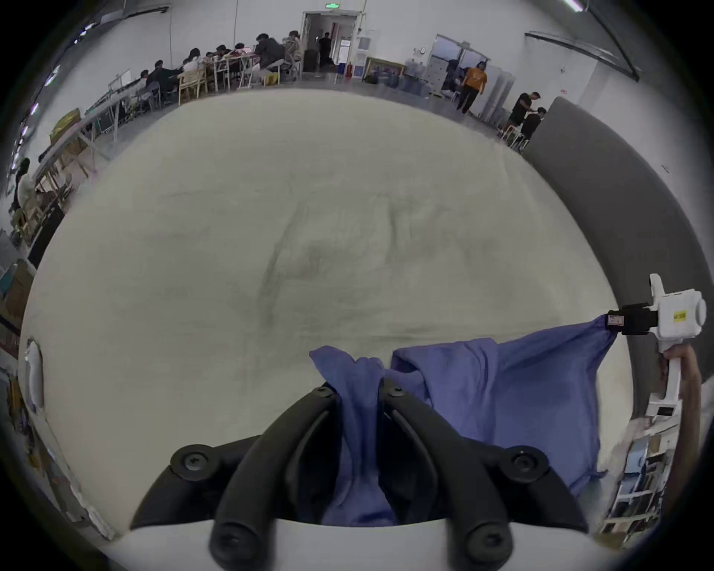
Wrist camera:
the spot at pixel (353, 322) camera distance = 0.22 metres
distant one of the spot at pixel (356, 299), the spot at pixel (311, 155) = the spot at pixel (311, 155)
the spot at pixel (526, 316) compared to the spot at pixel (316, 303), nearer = the spot at pixel (316, 303)
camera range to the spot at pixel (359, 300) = 0.23 metres
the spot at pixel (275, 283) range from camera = 0.22 metres
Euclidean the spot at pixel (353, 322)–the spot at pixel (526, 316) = 0.28 metres
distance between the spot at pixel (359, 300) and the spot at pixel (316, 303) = 0.05 metres
